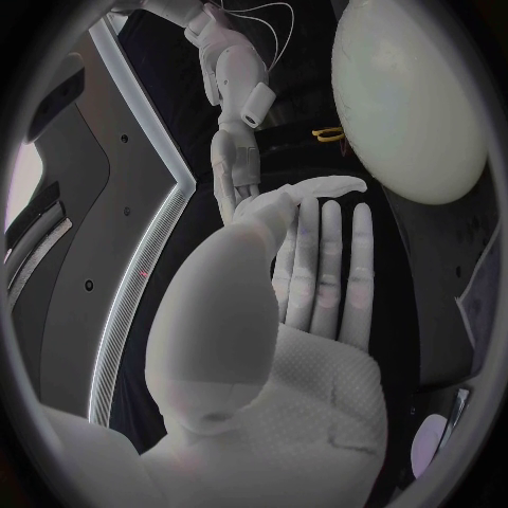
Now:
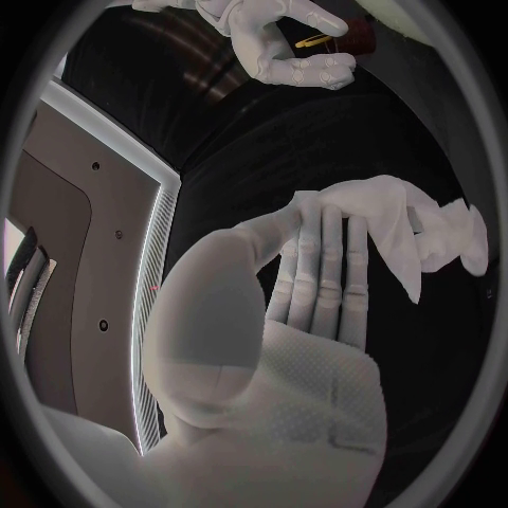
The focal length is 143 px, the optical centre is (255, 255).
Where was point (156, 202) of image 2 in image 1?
[168, 197]
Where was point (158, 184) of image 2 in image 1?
[174, 182]
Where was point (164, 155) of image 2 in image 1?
[188, 157]
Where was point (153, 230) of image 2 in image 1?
[159, 221]
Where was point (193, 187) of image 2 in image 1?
[205, 199]
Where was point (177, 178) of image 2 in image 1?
[193, 183]
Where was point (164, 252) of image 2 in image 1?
[163, 245]
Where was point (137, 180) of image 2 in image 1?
[157, 169]
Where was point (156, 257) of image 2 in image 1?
[154, 247]
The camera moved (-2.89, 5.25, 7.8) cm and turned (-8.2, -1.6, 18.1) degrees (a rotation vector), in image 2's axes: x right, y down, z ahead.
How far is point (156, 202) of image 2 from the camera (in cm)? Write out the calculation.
Match in image 1: (168, 197)
Lens distortion: too large to triangulate
Estimated depth ≈ 114.2 cm
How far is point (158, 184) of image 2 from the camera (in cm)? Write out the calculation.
Match in image 1: (174, 182)
Lens distortion: too large to triangulate
Estimated depth ≈ 116.2 cm
